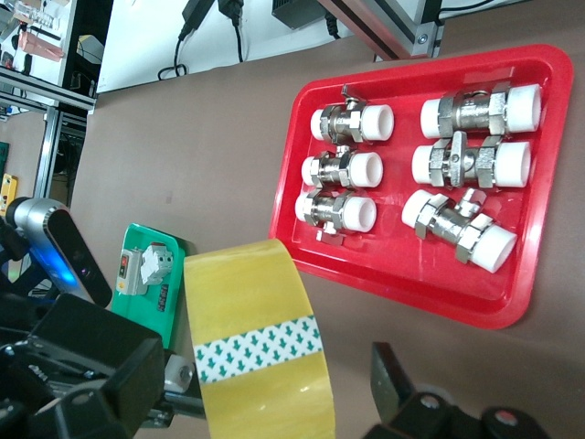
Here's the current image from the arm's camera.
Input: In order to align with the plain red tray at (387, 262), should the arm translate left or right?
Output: right
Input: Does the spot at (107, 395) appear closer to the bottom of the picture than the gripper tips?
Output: yes
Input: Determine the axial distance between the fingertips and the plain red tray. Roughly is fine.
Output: roughly 254 mm
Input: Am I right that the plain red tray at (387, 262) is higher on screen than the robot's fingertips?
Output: yes
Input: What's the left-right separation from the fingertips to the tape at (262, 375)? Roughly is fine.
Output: left by 2 mm
